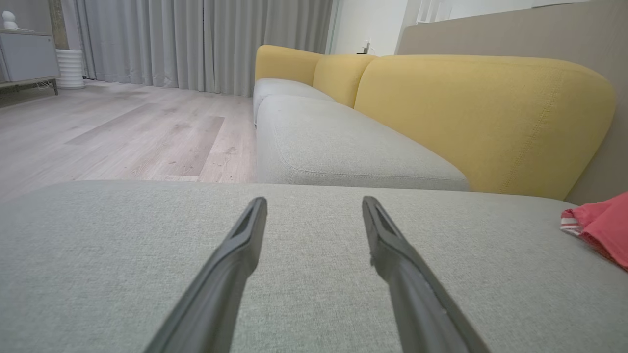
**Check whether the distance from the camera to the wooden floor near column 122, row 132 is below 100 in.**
yes

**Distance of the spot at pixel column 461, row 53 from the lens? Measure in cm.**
116.5 cm

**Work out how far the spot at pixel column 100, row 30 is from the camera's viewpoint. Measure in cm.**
264.2 cm

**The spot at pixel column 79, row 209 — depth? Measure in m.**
0.250 m

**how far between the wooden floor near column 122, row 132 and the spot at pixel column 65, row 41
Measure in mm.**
1727 mm

